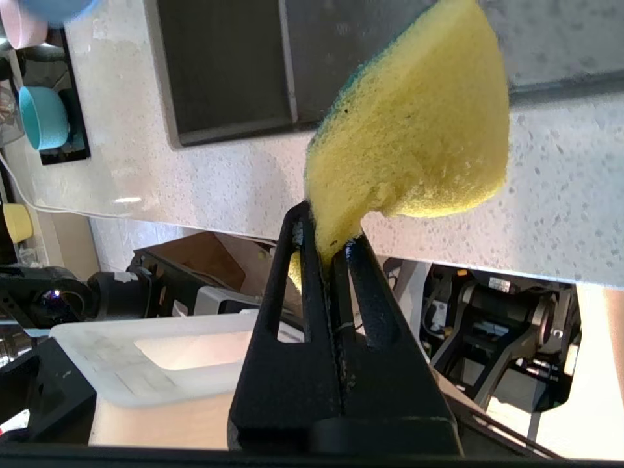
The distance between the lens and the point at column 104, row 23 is 57 cm.
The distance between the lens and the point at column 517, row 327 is 104 cm.
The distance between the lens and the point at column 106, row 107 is 63 cm.
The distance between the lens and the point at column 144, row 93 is 54 cm.
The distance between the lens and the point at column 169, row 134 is 53 cm.
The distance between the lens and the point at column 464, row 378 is 105 cm.
